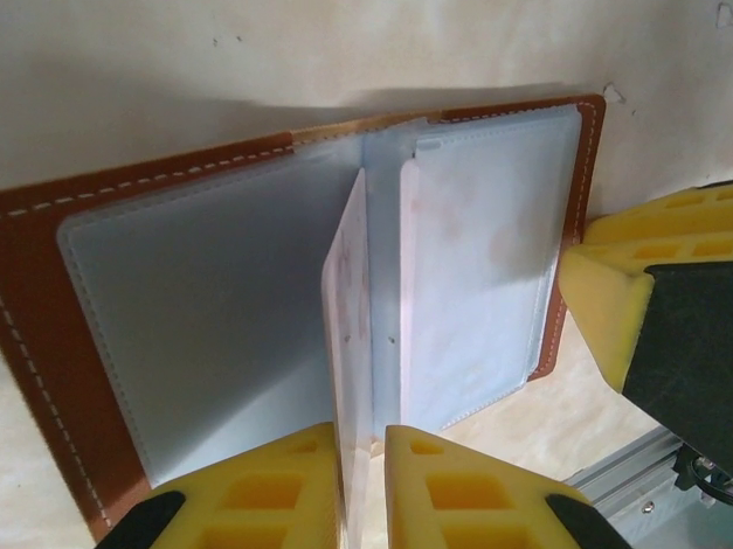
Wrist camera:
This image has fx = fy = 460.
nearest pick (the point at (18,39), the thin pale sheet at pixel (353,308))	The point at (18,39).
distance from camera to the point at (503,284)	13.8 centimetres.
spatial distance the point at (257,243) to the thin pale sheet at pixel (353,308)	2.7 centimetres.
closer one (the point at (257,243), the point at (490,452))	The point at (257,243).
line length the point at (603,344) to the point at (18,257)	13.5 centimetres.
